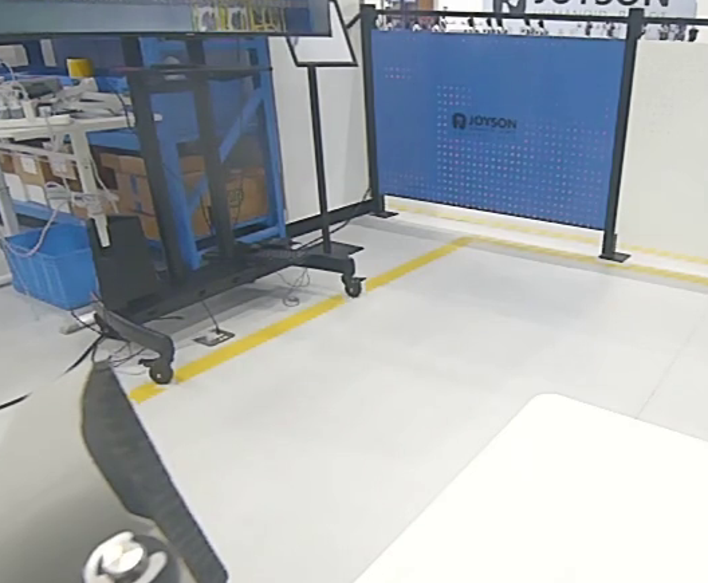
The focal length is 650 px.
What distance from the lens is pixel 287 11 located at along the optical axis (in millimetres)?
2713

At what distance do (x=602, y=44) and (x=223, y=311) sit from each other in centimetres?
211.0

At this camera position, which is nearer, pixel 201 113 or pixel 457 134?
pixel 201 113

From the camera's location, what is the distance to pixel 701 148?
2849mm

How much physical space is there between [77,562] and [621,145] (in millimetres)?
3382

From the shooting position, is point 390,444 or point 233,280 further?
point 233,280

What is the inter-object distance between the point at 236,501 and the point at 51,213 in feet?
6.078

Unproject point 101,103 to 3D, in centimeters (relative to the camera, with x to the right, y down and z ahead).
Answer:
(-92.3, -68.7, 271.7)

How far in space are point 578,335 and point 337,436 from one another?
1109mm

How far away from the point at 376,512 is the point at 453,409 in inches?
20.96

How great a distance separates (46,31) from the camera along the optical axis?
205.1 centimetres

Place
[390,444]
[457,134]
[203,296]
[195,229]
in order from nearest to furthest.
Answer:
[390,444] < [203,296] < [195,229] < [457,134]

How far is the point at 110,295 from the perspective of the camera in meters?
2.443

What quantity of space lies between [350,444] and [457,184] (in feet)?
7.466

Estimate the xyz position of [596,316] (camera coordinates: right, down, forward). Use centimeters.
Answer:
(101.4, 9.5, 261.1)

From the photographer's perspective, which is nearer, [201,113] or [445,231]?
[201,113]

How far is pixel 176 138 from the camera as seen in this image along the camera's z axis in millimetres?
2993

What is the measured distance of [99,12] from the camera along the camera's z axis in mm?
2162

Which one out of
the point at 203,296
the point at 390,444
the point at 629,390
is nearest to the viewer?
the point at 390,444

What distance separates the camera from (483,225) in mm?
3885

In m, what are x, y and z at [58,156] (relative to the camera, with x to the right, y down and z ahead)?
(-1.117, -0.507, 2.807)

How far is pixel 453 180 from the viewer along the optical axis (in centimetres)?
377.9

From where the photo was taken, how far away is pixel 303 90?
3580 mm
